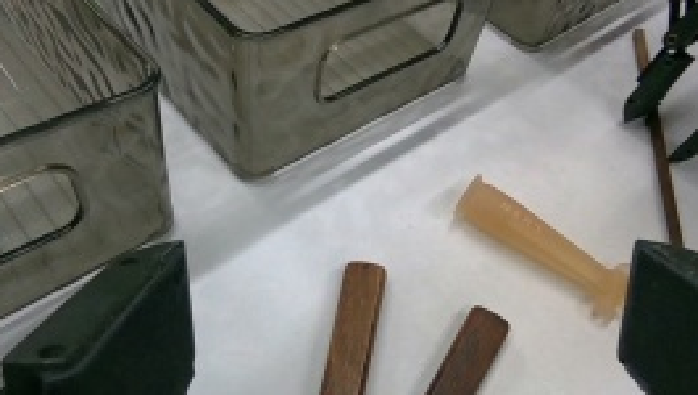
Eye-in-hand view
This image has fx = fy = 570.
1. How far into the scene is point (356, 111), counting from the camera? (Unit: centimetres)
26.9 centimetres.
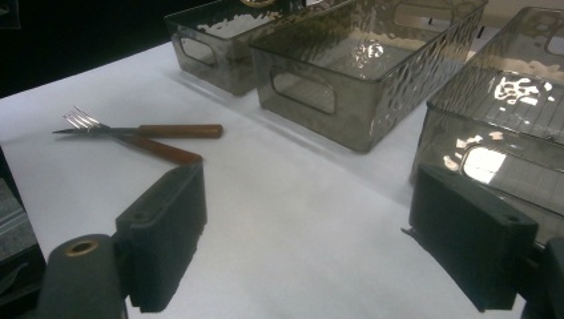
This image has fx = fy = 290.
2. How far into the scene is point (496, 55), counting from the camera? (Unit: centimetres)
30.3 centimetres.
